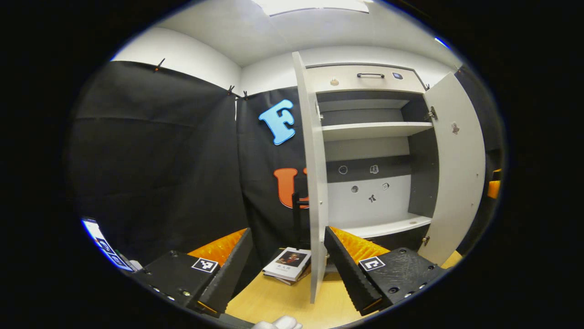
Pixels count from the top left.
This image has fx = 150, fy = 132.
[INFO] camera proximity the spot at (285,67) vs the spot at (386,202): the spot at (386,202)
[INFO] measured distance the spot at (217,246) to the spot at (285,67): 67.6 in
[INFO] estimated depth of the spot at (353,238): 4.4 in
[INFO] the spot at (217,246)/the spot at (346,109) farther from lens: the spot at (346,109)
[INFO] the spot at (276,193)/the spot at (177,159) closer to camera: the spot at (177,159)
